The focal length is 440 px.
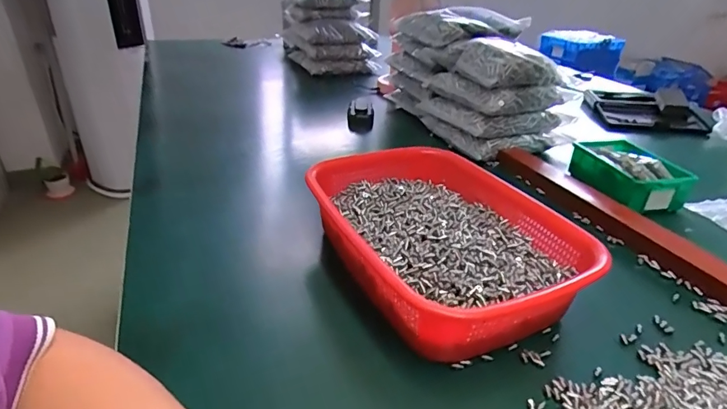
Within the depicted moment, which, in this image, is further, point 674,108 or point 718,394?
point 674,108

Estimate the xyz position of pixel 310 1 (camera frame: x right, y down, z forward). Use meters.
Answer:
(-0.158, -0.603, 1.297)

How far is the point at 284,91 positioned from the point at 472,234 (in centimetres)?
94.0

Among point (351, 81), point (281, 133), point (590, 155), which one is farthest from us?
point (281, 133)

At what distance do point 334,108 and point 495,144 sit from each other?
0.678 meters

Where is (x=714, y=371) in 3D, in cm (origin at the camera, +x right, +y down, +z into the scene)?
(28.7, 13.7, 35.7)

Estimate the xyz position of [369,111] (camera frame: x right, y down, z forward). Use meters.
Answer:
(0.013, -0.188, 0.878)

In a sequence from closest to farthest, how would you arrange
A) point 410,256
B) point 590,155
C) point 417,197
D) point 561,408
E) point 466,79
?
1. point 561,408
2. point 410,256
3. point 417,197
4. point 590,155
5. point 466,79

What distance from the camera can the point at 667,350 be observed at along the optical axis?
374 mm

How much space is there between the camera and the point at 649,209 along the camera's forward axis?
1.932ft

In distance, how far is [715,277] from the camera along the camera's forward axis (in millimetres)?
442

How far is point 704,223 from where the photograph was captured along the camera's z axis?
581 millimetres

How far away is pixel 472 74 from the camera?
28.12 inches

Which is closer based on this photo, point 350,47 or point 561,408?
point 561,408

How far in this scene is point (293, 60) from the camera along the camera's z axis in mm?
1244

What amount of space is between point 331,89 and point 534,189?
0.725 m

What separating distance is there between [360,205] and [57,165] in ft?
6.170

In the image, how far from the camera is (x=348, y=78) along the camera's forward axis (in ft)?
3.947

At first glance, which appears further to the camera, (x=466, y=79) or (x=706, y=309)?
(x=466, y=79)

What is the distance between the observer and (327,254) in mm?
507

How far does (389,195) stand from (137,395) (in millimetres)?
324

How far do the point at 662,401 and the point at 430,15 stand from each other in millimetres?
693

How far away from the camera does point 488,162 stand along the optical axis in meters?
0.717
